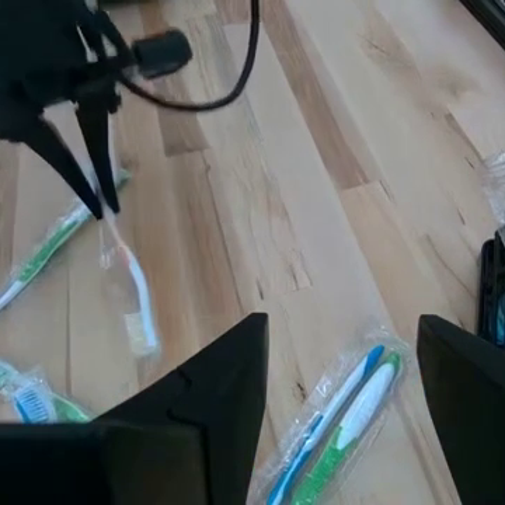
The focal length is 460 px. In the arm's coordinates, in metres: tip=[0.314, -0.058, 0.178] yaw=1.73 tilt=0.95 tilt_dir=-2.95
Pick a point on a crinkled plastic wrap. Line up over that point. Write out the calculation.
Crinkled plastic wrap: at (302, 476)
Spot straight below the gripper: (332, 464)
Offset right in the picture ≈ -0.017 m
Offset up in the picture ≈ -0.005 m
Picture right, in the arm's axes = (cos(yaw), sin(yaw)) = (cos(1.73), sin(1.73)) = (-0.159, 0.987)
Picture up, in the arm's axes = (-sin(yaw), cos(yaw)) = (-0.987, -0.159)
Move = offset right × picture right + offset up × picture up = -0.017 × (-0.159, 0.987) + (-0.005) × (-0.987, -0.159) = (0.008, -0.016) m
Goal = tip + move = (0.314, -0.058) + (0.008, -0.016) = (0.322, -0.074) m
Length of the move = √(0.008² + (-0.016)²) = 0.018 m
Lined up to begin with (within 0.02 m)? 0.018 < 0.02, so yes
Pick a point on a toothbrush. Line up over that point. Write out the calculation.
Toothbrush: at (326, 415)
Spot straight below the gripper: (332, 464)
Offset right in the picture ≈ -0.003 m
Offset up in the picture ≈ 0.027 m
Picture right, in the arm's axes = (cos(yaw), sin(yaw)) = (cos(1.73), sin(1.73)) = (-0.159, 0.987)
Picture up, in the arm's axes = (-sin(yaw), cos(yaw)) = (-0.987, -0.159)
Move = offset right × picture right + offset up × picture up = -0.003 × (-0.159, 0.987) + 0.027 × (-0.987, -0.159) = (-0.026, -0.007) m
Goal = tip + move = (0.314, -0.058) + (-0.026, -0.007) = (0.288, -0.065) m
Length of the move = √((-0.026)² + (-0.007)²) = 0.027 m
Lined up to begin with (within 0.02 m)? 0.027 ≥ 0.02, so no
